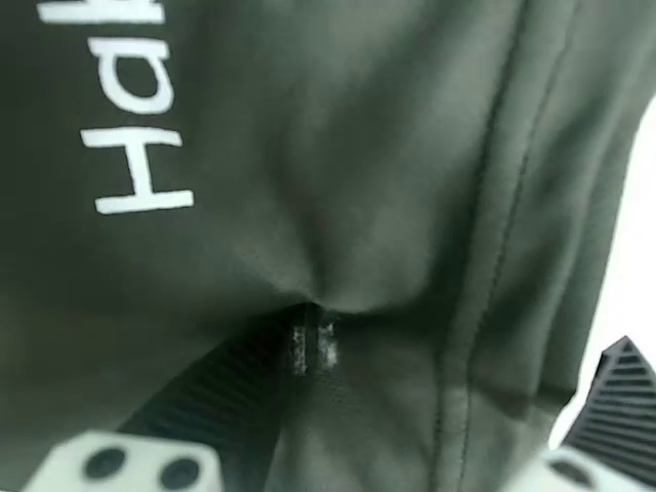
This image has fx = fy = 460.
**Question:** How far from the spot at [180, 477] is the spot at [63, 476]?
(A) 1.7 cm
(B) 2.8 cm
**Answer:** A

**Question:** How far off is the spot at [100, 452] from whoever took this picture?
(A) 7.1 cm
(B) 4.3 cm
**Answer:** A

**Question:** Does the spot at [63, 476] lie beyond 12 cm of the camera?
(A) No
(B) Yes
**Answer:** A

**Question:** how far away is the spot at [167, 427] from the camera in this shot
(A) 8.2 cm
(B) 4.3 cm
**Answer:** A

